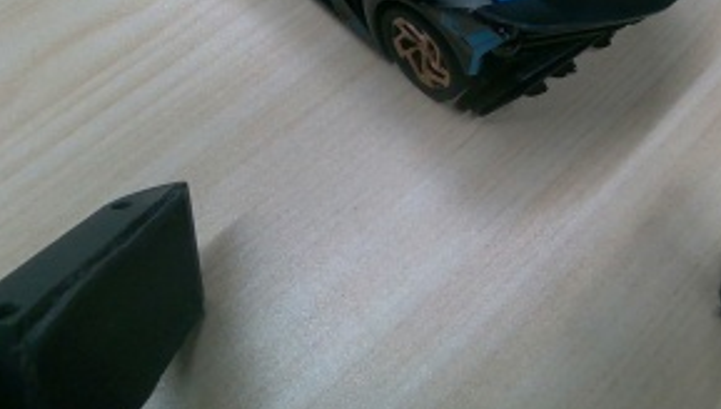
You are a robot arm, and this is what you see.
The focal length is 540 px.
please estimate depth for point <367, 135>
(Unit: mm)
114 millimeters.
dist point <460, 158> to point <522, 71>? (Unit: mm)
22 millimeters.
What's the camera depth reading for point <697, 293>? (Unit: mm)
97 millimeters.
Is point <460, 158> nearer than 200 millimeters to the camera or not?
Yes.
Point <245, 288> is how far from the camera? (Unit: mm)
104 millimeters.
Distance between point <370, 18> and point <245, 288> please
(Unit: mm)
59 millimeters.
From point <450, 46>, how far is point <367, 135>? (Unit: mm)
28 millimeters.
I need to know if point <450, 46> is closer than 180 millimeters to the camera.
Yes.
